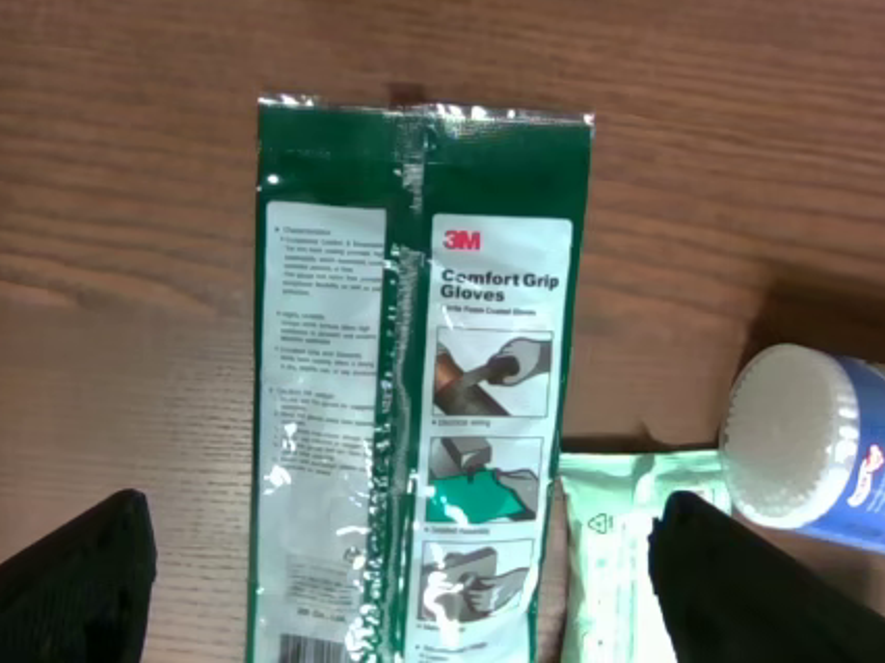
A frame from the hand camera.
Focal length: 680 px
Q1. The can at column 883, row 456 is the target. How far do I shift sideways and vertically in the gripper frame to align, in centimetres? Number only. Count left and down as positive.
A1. -17.6, 9.0

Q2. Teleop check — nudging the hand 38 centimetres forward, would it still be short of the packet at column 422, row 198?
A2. No.

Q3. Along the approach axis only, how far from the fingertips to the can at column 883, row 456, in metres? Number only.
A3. 0.122

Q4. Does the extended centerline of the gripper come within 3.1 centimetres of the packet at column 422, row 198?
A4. Yes.

